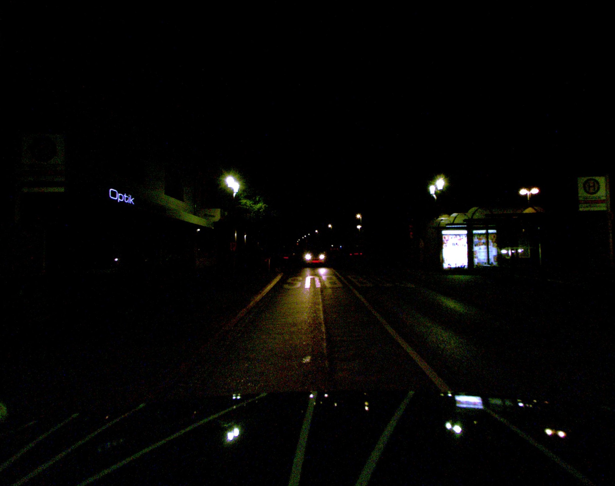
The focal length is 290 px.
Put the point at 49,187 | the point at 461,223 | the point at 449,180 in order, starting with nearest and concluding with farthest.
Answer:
the point at 49,187
the point at 461,223
the point at 449,180

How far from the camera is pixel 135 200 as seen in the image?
10.7 m

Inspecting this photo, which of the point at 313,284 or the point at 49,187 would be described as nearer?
the point at 49,187

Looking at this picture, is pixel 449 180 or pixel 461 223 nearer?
pixel 461 223

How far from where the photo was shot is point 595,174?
23.7 meters

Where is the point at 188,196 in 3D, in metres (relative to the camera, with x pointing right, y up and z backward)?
(-7.32, 2.81, -17.91)

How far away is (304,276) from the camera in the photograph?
1584cm

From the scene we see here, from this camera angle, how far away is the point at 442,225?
44.6ft

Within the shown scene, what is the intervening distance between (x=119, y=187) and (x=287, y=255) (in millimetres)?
20215

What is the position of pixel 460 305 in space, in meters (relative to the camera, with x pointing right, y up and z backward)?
(4.33, -1.76, -7.94)

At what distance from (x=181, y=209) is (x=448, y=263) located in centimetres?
1482

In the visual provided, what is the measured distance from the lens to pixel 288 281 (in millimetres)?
13722

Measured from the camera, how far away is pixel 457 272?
44.3 feet

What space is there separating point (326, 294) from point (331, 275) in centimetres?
564

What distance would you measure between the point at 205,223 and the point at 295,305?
11324 millimetres

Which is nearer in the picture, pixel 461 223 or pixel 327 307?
pixel 327 307

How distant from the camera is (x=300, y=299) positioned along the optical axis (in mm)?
8986

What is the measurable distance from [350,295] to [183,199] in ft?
41.3

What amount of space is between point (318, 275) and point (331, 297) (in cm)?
646

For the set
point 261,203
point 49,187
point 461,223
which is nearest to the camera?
point 49,187

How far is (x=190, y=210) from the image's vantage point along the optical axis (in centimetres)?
1824

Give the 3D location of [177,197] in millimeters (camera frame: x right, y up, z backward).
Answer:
(-7690, 2662, -17206)

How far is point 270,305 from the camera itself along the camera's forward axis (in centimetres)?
830
